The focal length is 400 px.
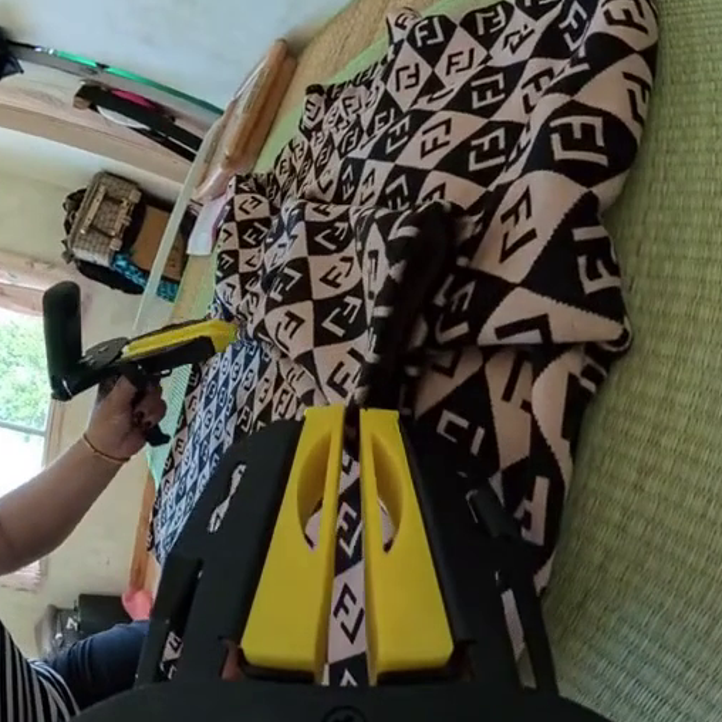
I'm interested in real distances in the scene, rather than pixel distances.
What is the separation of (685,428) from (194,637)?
0.127 m

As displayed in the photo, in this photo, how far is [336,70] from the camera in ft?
1.456

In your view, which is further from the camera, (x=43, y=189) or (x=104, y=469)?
(x=43, y=189)

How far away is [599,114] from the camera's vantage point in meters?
0.110

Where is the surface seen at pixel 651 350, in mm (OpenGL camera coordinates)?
(87, 6, -103)

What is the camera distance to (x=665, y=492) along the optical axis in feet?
0.284

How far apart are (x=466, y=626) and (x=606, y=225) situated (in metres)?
0.137

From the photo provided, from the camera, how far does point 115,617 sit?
220.8cm

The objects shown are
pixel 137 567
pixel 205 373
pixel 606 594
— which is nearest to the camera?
pixel 606 594

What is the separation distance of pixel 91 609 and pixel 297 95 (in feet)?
11.008

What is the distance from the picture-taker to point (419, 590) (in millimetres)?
65

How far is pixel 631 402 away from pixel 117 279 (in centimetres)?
261.8

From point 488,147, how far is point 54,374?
0.426 meters

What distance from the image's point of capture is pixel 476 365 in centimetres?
14.8

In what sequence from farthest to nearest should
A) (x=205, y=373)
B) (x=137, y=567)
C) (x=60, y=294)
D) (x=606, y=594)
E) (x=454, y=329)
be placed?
(x=137, y=567) > (x=205, y=373) > (x=60, y=294) > (x=454, y=329) > (x=606, y=594)

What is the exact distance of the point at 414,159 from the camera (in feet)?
0.669

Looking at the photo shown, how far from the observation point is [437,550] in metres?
0.072

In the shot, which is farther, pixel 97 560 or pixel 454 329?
pixel 97 560

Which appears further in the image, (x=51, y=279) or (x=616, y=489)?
(x=51, y=279)

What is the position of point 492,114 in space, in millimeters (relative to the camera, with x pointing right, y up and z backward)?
(65, 124, -176)

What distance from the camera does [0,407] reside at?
2194 mm

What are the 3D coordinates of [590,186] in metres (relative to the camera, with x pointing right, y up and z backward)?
(0.071, 0.056, -0.109)

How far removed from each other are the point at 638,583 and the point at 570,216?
10.7cm
